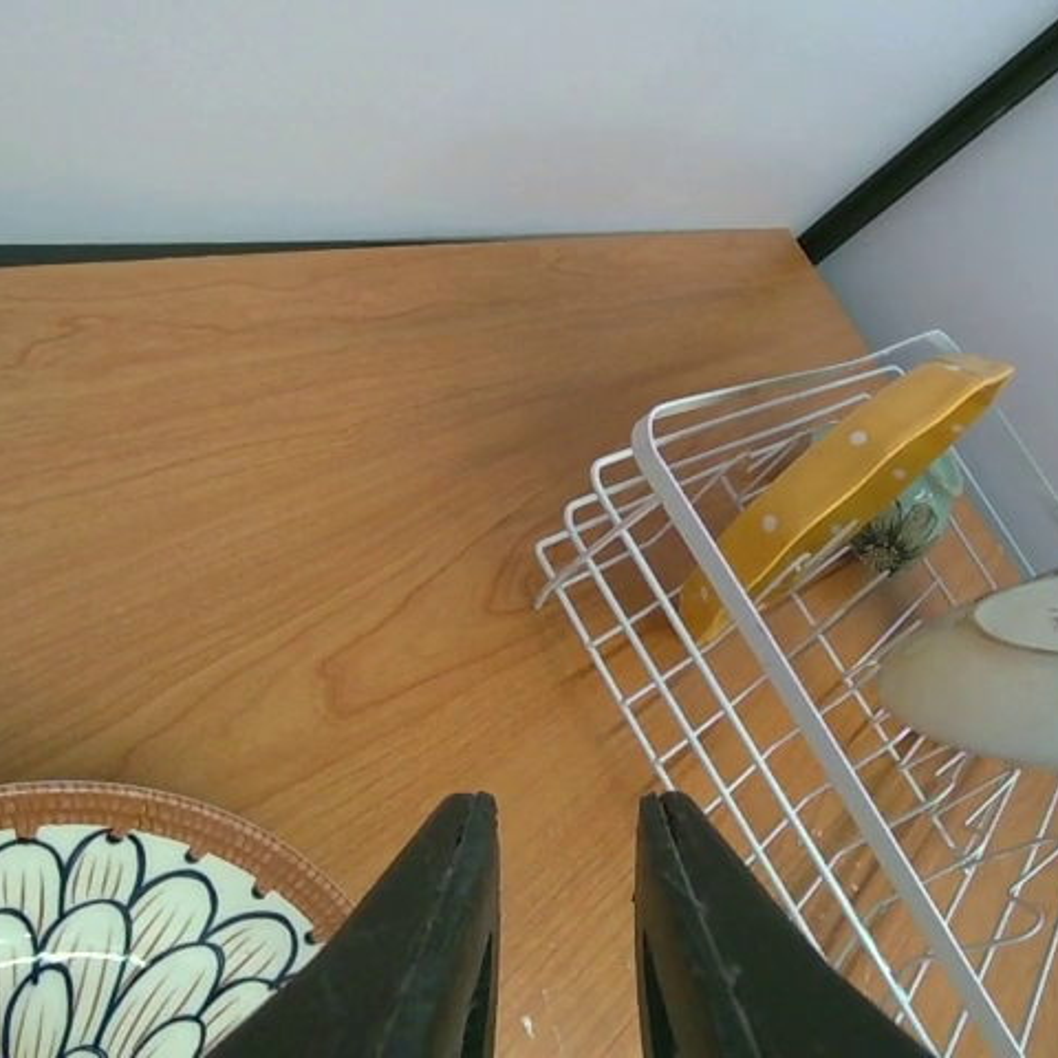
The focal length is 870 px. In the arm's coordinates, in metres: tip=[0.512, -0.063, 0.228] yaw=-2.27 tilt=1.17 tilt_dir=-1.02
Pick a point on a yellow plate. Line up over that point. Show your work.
Yellow plate: pixel (891, 439)
Where the gripper would land: (118, 1022)
Gap right in the picture ≈ 0.194 m
Gap up in the picture ≈ 0.201 m
Picture right, in the arm's axes = (cos(yaw), sin(yaw)) = (cos(-2.27), sin(-2.27)) = (-0.644, -0.765)
Picture up, in the arm's axes = (-sin(yaw), cos(yaw)) = (0.765, -0.644)
Move = gap right × picture right + gap up × picture up = 0.194 × (-0.644, -0.765) + 0.201 × (0.765, -0.644) = (0.029, -0.278) m
New position = tip + move = (0.512, -0.063) + (0.029, -0.278) = (0.541, -0.341) m
Distance to move = √(0.029² + (-0.278)²) = 0.280 m
Lined up before the move (within 0.02 m)? 0.280 ≥ 0.02, so no
